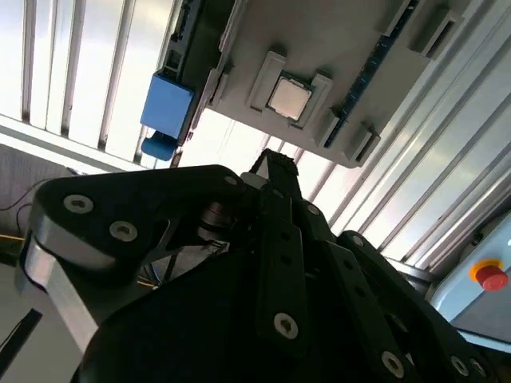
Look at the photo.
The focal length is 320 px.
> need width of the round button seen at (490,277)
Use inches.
1.1 inches
